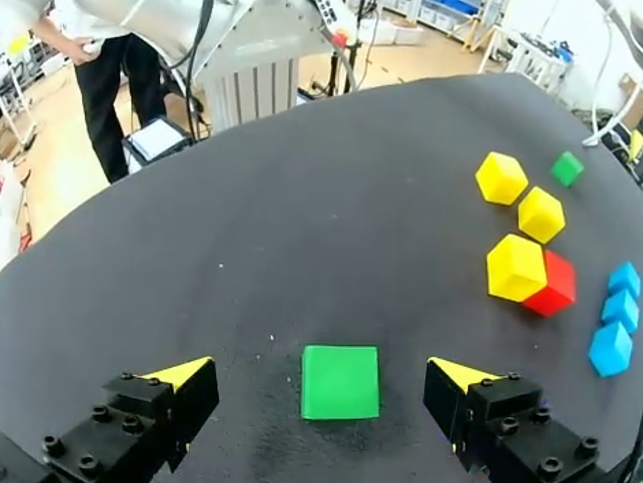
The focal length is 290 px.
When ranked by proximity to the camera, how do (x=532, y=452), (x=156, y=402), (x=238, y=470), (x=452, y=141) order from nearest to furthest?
(x=532, y=452) < (x=156, y=402) < (x=238, y=470) < (x=452, y=141)

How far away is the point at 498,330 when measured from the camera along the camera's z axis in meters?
0.144

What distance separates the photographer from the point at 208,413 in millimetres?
93

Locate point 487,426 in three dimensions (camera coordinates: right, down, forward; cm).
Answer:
(4.5, 5.0, 5.7)

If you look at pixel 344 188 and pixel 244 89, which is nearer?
pixel 344 188

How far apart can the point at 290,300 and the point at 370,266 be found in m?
0.049

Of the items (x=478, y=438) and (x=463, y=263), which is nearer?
(x=478, y=438)

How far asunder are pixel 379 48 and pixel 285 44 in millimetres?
2672

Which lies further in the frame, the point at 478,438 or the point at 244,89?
the point at 244,89

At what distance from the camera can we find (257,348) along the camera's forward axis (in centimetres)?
13.2

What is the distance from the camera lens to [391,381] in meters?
0.127

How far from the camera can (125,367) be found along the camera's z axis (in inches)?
4.57

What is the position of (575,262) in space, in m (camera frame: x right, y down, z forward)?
(0.221, 0.013, 0.180)

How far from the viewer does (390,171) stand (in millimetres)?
209

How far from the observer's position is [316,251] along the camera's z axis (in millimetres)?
166

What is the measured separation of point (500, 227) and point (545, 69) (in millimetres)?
2902

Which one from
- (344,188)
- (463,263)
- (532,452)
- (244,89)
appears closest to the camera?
(532,452)

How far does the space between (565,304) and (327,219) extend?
170 mm

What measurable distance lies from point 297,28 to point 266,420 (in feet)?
1.906

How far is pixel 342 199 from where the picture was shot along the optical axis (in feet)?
0.621

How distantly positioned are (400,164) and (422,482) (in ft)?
0.697

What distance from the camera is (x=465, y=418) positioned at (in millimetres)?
69

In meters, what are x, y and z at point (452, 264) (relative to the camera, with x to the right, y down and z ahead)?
(0.081, 0.014, 0.168)
